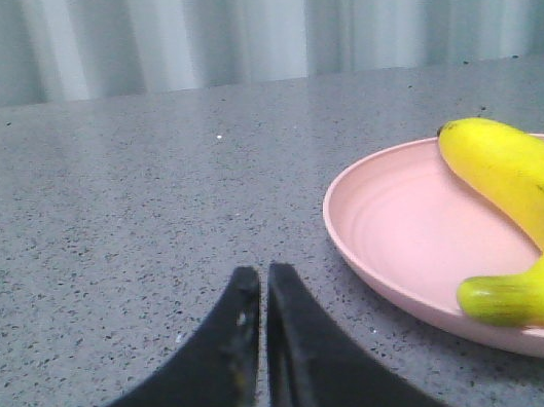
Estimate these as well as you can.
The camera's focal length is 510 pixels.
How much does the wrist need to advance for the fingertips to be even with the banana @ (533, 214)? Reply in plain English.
In the pointing direction, the distance still to close between the jaws and the banana @ (533, 214) is 0.128 meters.
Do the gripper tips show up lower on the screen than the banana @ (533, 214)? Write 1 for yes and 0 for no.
1.
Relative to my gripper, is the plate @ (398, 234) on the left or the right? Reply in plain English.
For alignment with the plate @ (398, 234), the direction of travel is right.
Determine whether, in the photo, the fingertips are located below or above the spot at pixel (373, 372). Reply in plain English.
In the photo, the fingertips are above the spot at pixel (373, 372).
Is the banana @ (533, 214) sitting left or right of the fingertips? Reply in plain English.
In this image, the banana @ (533, 214) sits on the gripper's right.
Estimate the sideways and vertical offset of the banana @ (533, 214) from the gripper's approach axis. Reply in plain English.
Aligning the claw with the banana @ (533, 214) in the tool frame takes 0.135 meters to the right and 0.030 meters down.
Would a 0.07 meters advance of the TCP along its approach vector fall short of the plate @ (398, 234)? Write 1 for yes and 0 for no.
1
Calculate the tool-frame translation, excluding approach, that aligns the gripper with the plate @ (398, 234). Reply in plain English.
The sideways and vertical offset from the gripper's axis to the plate @ (398, 234) is 0.081 meters to the right and 0.057 meters down.
